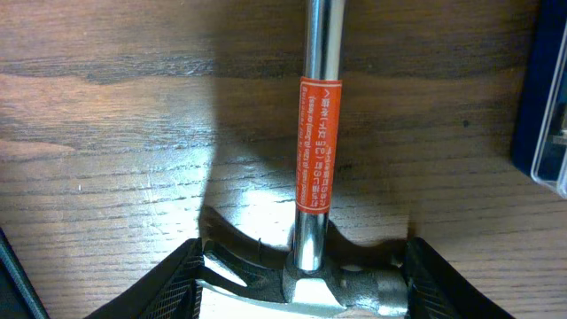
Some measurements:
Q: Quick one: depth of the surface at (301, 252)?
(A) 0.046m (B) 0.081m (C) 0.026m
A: (B)
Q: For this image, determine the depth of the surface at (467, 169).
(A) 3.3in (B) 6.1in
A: (A)
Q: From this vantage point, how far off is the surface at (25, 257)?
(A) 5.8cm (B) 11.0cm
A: (B)
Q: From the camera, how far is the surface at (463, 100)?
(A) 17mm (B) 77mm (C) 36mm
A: (B)
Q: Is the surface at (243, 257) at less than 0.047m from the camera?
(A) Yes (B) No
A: (B)
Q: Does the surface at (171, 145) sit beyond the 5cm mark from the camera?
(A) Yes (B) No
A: (A)
